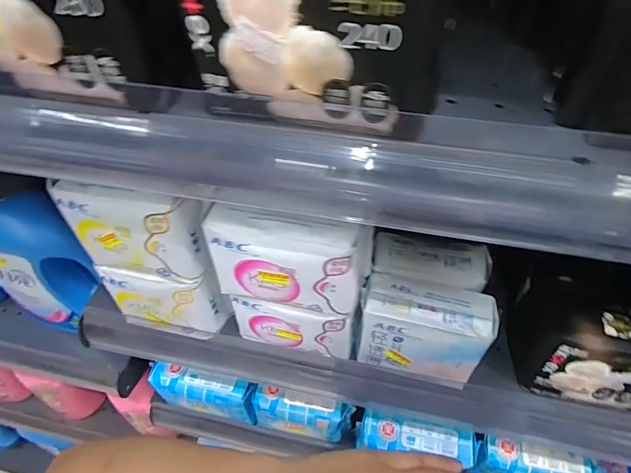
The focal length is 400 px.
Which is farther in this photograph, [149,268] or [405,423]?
[405,423]

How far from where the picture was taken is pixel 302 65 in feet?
0.555

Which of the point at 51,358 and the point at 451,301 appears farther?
the point at 51,358

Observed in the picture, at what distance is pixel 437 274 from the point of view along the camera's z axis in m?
0.337

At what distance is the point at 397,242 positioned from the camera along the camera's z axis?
35.8 cm

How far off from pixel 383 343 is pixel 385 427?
0.194 metres

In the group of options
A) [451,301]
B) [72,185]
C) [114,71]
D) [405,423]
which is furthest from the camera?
[405,423]

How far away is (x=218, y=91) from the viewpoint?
0.636 ft

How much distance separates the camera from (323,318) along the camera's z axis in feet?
1.049

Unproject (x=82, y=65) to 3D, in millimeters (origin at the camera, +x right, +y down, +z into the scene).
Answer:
(-114, -83, 197)

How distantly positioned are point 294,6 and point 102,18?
0.090 metres

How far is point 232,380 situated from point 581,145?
44.9 cm

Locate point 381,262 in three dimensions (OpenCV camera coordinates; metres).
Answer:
(0.057, 0.022, 0.345)

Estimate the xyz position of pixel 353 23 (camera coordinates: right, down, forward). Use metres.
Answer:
(0.014, -0.081, 0.154)

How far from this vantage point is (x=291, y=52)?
0.547ft

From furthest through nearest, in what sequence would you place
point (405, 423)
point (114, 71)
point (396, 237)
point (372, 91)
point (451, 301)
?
point (405, 423), point (396, 237), point (451, 301), point (114, 71), point (372, 91)

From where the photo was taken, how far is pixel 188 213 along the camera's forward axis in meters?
0.287

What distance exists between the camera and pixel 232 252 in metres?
0.279

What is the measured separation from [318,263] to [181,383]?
0.339 m

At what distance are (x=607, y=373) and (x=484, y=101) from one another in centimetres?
23.0

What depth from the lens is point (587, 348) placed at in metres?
0.287
